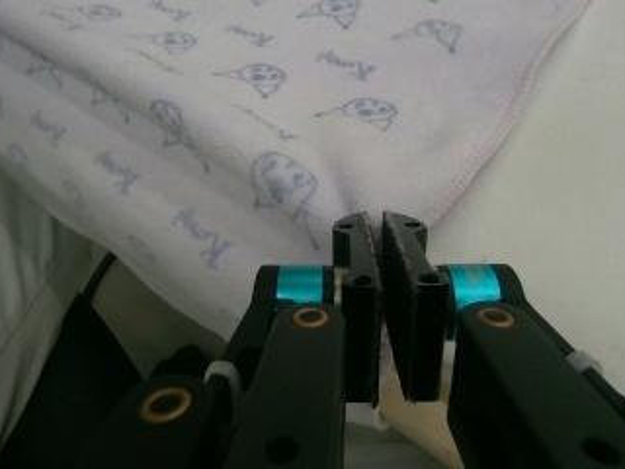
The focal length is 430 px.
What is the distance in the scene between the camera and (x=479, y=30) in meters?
0.168

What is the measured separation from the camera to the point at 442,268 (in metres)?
0.083

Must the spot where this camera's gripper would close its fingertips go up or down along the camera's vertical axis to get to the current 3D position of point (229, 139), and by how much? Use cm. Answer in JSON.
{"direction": "up", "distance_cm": 3.7}

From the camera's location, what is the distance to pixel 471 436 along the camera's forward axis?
65mm

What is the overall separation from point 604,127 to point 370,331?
127 millimetres

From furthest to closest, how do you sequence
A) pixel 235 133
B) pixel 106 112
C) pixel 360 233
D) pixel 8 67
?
1. pixel 8 67
2. pixel 106 112
3. pixel 235 133
4. pixel 360 233

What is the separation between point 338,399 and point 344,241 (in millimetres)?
46

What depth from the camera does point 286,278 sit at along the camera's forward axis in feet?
0.273

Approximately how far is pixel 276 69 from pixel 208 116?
44 millimetres

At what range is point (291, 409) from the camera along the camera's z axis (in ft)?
0.167

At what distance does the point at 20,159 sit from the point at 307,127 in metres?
0.129

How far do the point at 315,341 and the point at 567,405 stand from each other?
3.4 cm

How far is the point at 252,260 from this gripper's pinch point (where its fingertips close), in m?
0.036

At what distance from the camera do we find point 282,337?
0.213ft

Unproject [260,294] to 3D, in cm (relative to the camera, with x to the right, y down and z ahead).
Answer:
(-1.0, 1.1, 8.1)

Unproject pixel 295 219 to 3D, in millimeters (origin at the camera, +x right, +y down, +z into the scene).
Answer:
(-5, -4, 125)

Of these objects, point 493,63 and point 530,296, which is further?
point 493,63

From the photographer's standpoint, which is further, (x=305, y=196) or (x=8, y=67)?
(x=8, y=67)

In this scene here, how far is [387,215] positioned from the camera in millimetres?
102

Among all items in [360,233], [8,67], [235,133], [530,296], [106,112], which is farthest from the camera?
[8,67]

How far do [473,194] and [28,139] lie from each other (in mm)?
183

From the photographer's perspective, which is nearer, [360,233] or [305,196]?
[360,233]

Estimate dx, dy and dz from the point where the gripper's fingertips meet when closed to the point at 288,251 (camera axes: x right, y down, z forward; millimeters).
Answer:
(-21, -1, 15)

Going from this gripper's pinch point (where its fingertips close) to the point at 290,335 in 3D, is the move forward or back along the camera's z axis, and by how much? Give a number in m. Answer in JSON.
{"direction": "back", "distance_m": 0.047}

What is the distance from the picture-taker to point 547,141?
0.146 meters

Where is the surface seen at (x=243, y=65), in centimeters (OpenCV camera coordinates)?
(-2.9, -7.0, 17.7)

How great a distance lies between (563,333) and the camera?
0.367ft
